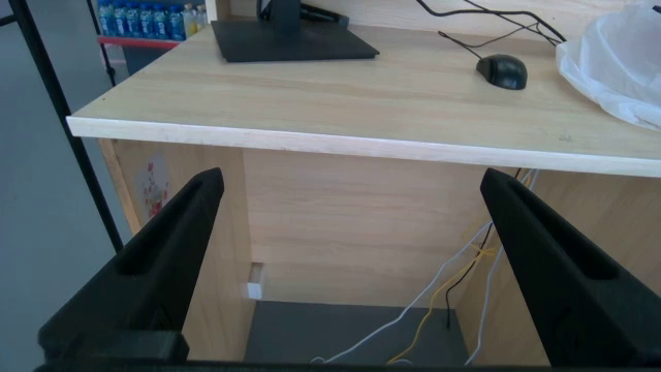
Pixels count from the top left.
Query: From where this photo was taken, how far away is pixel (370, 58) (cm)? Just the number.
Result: 48.3
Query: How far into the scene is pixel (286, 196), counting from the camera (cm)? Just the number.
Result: 90.2
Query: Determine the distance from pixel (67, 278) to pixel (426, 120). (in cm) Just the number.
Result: 144.0
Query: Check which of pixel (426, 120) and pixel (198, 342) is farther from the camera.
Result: pixel (198, 342)
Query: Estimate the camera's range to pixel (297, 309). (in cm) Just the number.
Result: 117.4
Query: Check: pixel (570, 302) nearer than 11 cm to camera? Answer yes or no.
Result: yes
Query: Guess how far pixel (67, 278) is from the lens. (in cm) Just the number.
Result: 123.3
